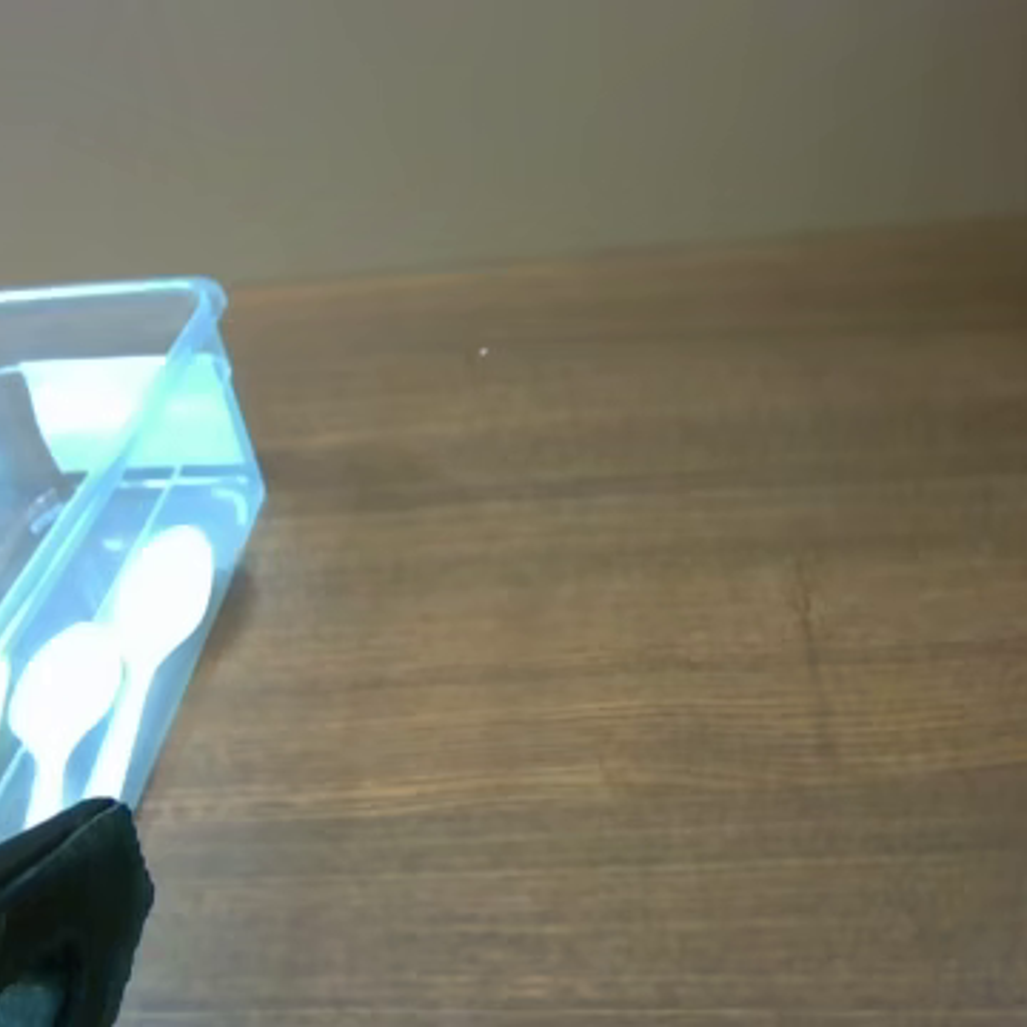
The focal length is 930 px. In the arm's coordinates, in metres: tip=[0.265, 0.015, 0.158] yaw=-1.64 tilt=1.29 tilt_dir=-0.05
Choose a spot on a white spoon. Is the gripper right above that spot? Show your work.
White spoon: at (164, 583)
Going straight down, the gripper lands: below the picture
Offset right in the picture ≈ -0.179 m
Offset up in the picture ≈ 0.204 m
Picture right, in the arm's axes = (cos(yaw), sin(yaw)) = (cos(-1.64), sin(-1.64)) = (-0.069, -0.998)
Picture up, in the arm's axes = (-sin(yaw), cos(yaw)) = (0.998, -0.069)
Move = offset right × picture right + offset up × picture up = -0.179 × (-0.069, -0.998) + 0.204 × (0.998, -0.069) = (0.216, 0.165) m
Target = tip + move = (0.265, 0.015) + (0.216, 0.165) = (0.481, 0.180) m
Length of the move = √(0.216² + 0.165²) = 0.272 m
Lined up (within 0.02 m)? 0.272 ≥ 0.02, so no
